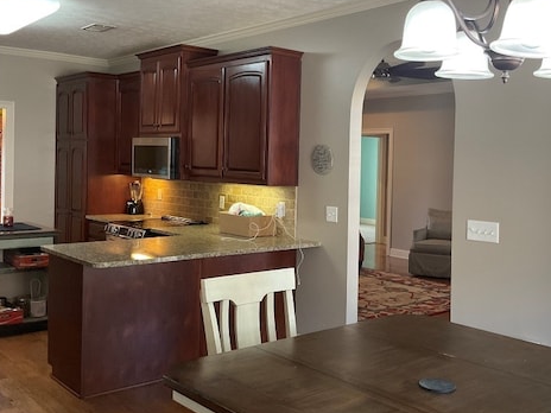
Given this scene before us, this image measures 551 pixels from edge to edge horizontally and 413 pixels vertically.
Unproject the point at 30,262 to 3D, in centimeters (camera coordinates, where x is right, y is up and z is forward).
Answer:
(-200, -46, 512)

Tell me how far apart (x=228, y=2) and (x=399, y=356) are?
9.89 feet

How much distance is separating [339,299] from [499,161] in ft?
5.28

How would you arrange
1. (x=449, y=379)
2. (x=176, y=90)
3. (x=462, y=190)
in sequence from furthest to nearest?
(x=176, y=90), (x=462, y=190), (x=449, y=379)

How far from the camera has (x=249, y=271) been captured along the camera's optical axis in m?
4.33

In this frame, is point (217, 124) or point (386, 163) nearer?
point (217, 124)

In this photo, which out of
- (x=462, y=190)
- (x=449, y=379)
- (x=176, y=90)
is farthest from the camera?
(x=176, y=90)

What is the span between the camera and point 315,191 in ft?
15.2

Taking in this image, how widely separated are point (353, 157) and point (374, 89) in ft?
16.7

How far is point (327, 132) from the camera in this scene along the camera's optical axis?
4.49 m

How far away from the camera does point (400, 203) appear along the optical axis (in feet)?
31.1

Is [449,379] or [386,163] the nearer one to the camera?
[449,379]

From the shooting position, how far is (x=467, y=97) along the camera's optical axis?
3551 millimetres

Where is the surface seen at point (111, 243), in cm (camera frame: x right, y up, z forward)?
(-114, -26, 430)

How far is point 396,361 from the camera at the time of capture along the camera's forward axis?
6.77 feet

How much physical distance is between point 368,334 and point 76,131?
5100 millimetres

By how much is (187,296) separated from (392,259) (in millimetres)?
5719

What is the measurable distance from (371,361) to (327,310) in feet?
8.08

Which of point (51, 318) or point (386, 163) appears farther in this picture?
point (386, 163)

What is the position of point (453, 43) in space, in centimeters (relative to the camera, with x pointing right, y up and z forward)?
(49, 45, 161)

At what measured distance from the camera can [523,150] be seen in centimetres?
329

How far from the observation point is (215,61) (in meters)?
4.92

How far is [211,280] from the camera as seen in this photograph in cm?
245
